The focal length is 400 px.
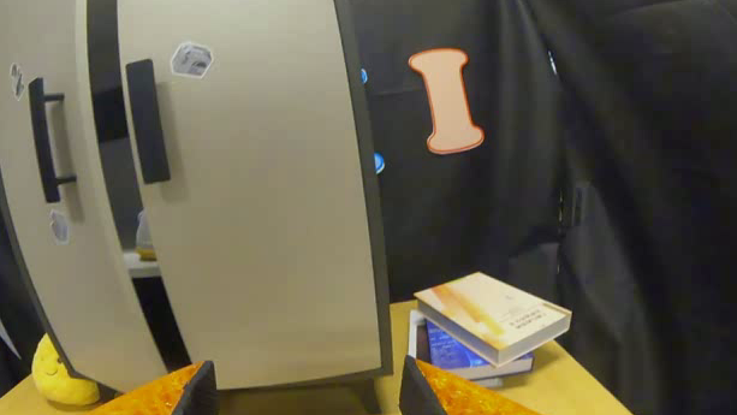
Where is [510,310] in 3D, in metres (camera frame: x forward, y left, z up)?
(0.615, -0.252, -0.200)

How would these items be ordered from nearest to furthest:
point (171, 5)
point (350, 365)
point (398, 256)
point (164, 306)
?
point (171, 5), point (164, 306), point (350, 365), point (398, 256)

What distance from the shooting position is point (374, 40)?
2.788ft

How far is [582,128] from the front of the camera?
873 millimetres

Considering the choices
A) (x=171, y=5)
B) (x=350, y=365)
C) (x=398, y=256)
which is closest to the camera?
(x=171, y=5)

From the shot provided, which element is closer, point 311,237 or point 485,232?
point 311,237

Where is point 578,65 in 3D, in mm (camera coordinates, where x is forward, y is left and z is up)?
(805, -548, 396)

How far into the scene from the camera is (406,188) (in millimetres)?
909

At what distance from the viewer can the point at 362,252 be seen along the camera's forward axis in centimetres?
42.5

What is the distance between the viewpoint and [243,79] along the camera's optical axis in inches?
13.77

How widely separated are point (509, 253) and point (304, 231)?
0.774 metres

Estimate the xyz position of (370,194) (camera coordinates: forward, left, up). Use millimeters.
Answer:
(417, -3, 16)

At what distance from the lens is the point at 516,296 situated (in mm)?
657

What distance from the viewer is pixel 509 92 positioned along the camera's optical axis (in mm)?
954

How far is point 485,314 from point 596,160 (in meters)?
0.563

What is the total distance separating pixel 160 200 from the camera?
34.1 centimetres

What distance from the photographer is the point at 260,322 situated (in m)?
0.402

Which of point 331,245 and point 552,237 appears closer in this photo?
point 331,245

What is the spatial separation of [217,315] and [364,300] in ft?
0.559

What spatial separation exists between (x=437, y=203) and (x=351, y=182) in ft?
1.849

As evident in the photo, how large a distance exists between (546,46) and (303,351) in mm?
1026

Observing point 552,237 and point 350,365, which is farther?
point 552,237

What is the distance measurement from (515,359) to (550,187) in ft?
2.018
